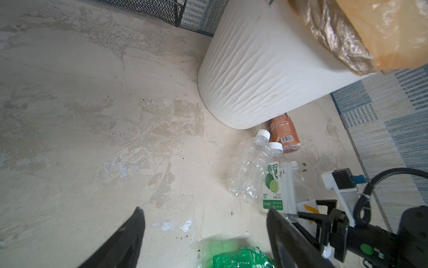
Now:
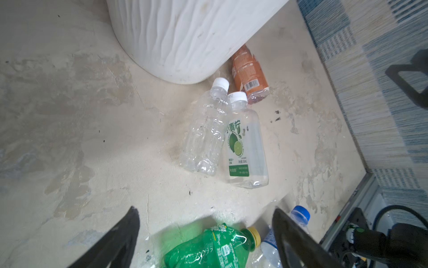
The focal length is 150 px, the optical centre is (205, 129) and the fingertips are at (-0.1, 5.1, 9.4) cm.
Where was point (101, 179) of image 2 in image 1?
[178, 184]
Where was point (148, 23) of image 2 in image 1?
[233, 94]
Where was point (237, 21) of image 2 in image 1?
[290, 104]
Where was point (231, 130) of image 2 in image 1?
[269, 171]
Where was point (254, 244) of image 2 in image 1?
out of view
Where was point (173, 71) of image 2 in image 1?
[234, 120]
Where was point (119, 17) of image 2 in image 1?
[212, 85]
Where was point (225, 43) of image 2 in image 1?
[277, 112]
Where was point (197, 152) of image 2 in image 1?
[241, 181]
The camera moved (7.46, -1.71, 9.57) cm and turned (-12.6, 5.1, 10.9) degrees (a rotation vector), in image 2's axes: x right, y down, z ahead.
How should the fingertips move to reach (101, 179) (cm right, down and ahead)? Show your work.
Same point in image 1: (178, 184)
Lens distortion: small
With the camera's turn undone = (178, 184) rotated by (12.6, -5.1, -10.9) degrees = (173, 155)
Parallax in x = 173 - 101 = 72 px
Pixels from centre = 173 - 205 = -32 px
Depth = (focal length · move right - pixels from centre · move ahead) / parallax = (150 · 7.46 - (-32) · 9.57) / 72 = (1119 - (-306.24)) / 72 = 1425.24 / 72 = 19.8 cm
Right of the camera ≈ -13.6 cm
Down from the camera ≈ 6.2 cm
Offset = (right, down, depth) - fingertips = (-13.6, 6.2, 19.8) - (-0.1, 5.1, 9.4) = (-13.5, 1.1, 10.4) cm
Between the fingers? no
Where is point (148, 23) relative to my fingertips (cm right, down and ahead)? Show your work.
Same point in image 1: (233, 94)
Lens distortion: small
With the camera's turn undone = (233, 94) rotated by (12.6, -5.1, -10.9) degrees = (210, 54)
Parallax in x = 210 - 148 = 62 px
Pixels from centre = 210 - 205 = 5 px
Depth = (focal length · move right - pixels from centre · move ahead) / parallax = (150 · 7.46 - 5 · 9.57) / 62 = (1119 - 47.85) / 62 = 1071.15 / 62 = 17.3 cm
Right of the camera ≈ -6.6 cm
Down from the camera ≈ -11.4 cm
Offset = (right, down, depth) - fingertips = (-6.6, -11.4, 17.3) - (-0.1, 5.1, 9.4) = (-6.5, -16.5, 7.9) cm
Between the fingers? no
